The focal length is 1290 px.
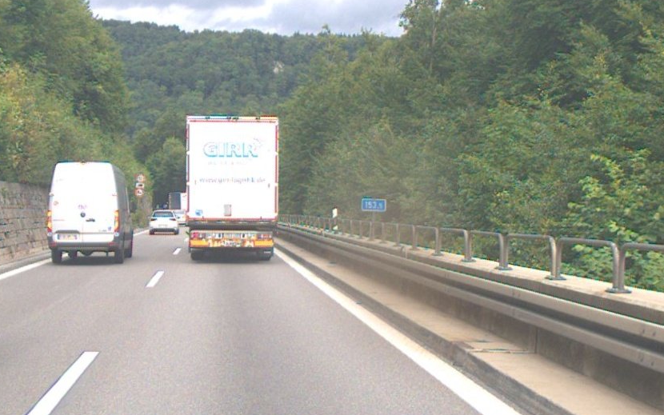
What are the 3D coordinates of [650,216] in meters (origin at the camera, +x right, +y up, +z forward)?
(6.09, -0.16, 25.20)

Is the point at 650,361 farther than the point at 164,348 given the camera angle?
No

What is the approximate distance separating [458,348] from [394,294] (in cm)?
741

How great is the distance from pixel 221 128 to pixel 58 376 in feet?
78.1

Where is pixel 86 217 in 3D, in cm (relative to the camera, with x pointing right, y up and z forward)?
(-633, -25, 3291)

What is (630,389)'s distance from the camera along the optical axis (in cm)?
1022

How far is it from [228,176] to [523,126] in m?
9.84

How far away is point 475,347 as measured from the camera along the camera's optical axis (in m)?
13.0

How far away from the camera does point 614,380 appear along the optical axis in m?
10.5

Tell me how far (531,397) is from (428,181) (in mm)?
41527

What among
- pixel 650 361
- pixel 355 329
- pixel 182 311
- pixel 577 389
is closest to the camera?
pixel 650 361

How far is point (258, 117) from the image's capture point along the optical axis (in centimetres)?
3499

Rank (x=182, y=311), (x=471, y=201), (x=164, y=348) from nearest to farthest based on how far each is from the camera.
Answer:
(x=164, y=348) < (x=182, y=311) < (x=471, y=201)

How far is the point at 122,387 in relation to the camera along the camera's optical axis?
10.9 m

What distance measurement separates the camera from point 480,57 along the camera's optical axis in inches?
2581

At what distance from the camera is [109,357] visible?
13.1 metres

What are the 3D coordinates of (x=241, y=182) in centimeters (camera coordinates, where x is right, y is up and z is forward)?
(-247, 64, 3509)

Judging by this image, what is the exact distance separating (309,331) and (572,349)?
16.3 ft

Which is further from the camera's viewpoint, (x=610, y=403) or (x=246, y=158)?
(x=246, y=158)

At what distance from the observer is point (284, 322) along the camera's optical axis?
687 inches

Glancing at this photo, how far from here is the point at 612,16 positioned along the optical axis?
4583 cm

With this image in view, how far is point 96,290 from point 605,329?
47.4 feet

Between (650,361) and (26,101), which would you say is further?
(26,101)
